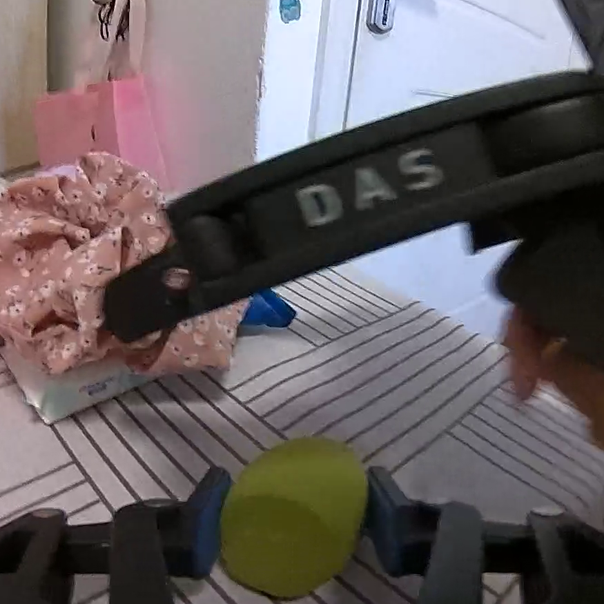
1. Would the scrunchie get closer to the centre if the camera's view shifted left?
yes
2. Coming at the scrunchie from the side opposite the green ball: is that the left or right in the camera image?
left
